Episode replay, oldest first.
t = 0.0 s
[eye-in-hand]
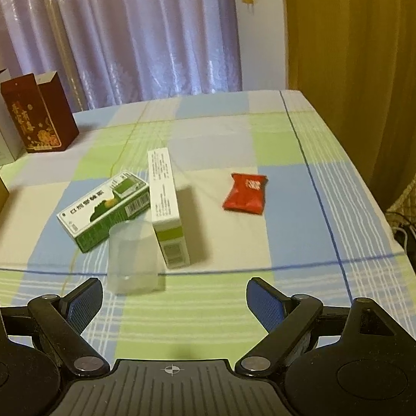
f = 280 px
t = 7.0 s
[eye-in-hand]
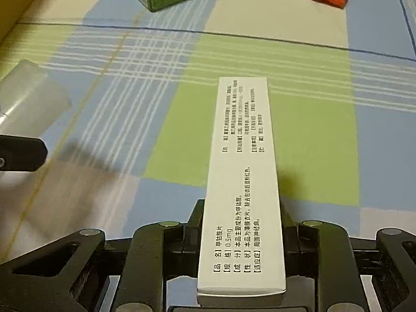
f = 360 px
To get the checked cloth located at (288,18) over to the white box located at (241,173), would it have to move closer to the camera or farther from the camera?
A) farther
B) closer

B)

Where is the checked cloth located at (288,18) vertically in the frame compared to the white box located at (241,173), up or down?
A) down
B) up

B)

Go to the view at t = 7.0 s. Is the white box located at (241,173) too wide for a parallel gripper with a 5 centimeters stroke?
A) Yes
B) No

B)

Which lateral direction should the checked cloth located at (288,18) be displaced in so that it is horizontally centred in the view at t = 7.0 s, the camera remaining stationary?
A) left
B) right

A)

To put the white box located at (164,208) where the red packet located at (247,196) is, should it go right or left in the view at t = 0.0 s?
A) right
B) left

A)

